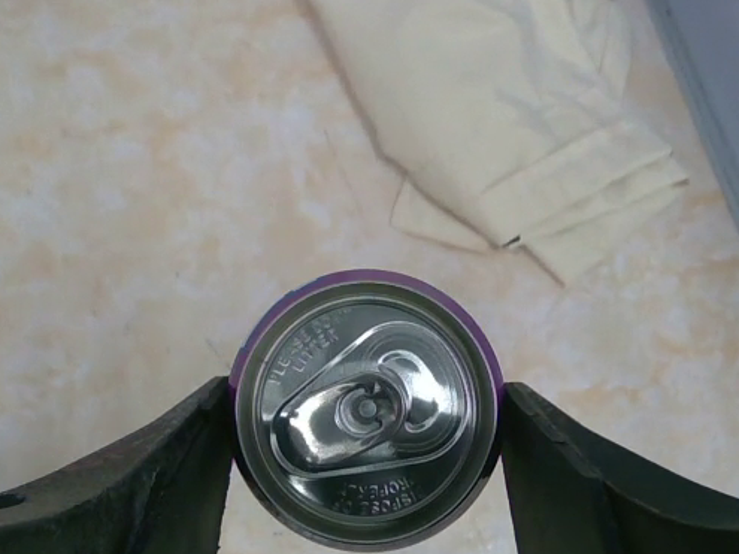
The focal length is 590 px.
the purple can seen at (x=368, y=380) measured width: 0.055 meters
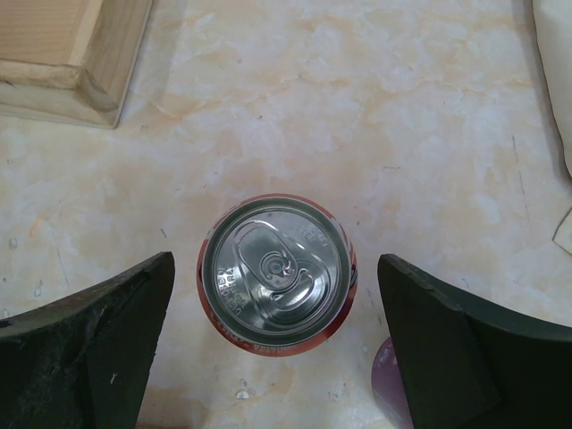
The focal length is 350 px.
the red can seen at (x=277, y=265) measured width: 0.059 meters
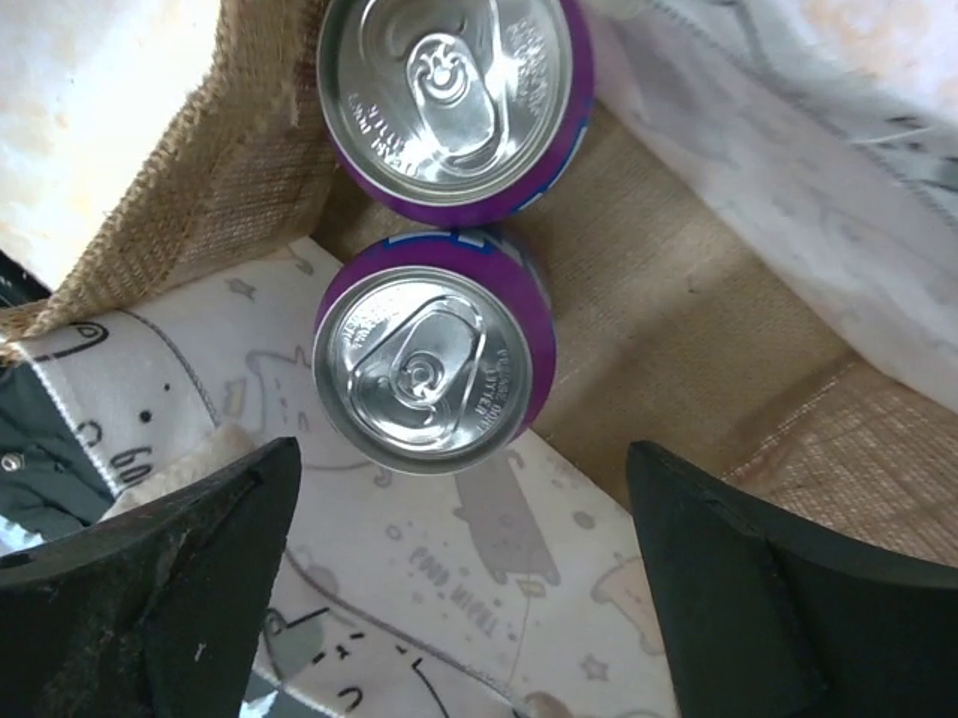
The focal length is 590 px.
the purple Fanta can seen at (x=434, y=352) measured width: 0.062 meters
